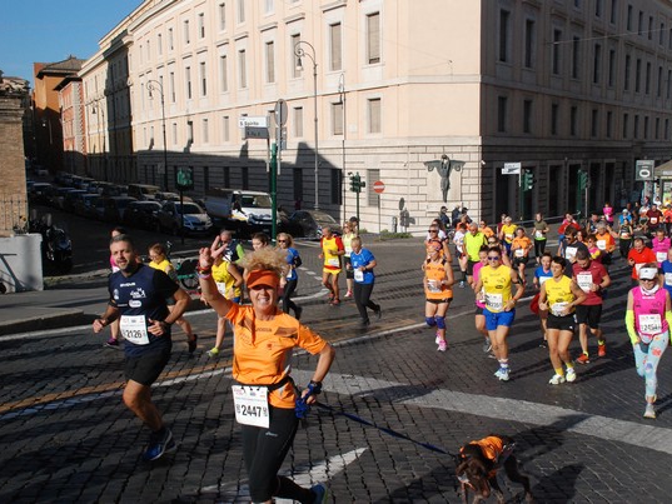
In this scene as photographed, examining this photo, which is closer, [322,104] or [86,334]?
[86,334]

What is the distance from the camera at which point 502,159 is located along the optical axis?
3527 cm

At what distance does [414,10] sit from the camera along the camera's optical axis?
32647 millimetres

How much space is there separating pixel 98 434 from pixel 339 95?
32.3m

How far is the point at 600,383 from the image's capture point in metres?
8.80

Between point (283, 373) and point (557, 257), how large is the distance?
560 cm

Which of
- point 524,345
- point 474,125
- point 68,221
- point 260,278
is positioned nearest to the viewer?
point 260,278

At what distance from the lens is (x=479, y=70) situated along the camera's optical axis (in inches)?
1297

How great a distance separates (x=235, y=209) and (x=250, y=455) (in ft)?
96.3

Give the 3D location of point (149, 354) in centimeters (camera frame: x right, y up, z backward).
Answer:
(-156, -86, -580)

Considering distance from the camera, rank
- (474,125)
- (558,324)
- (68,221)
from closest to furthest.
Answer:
1. (558,324)
2. (474,125)
3. (68,221)

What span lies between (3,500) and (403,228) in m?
29.4

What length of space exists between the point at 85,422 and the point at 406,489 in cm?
348

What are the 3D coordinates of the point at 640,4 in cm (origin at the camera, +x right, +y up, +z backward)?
(2235, 1821, -5020)

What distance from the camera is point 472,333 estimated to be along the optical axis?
470 inches

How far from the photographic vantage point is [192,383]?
855 cm

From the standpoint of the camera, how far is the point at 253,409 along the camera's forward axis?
14.5 feet

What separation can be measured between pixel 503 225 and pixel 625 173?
120 feet

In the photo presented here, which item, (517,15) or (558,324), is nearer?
(558,324)

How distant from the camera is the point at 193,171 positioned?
56.7 meters

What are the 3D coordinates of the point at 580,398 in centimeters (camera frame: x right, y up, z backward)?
(289, -174, -811)

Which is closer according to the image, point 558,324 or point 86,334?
point 558,324

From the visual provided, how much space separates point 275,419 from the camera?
4392 mm
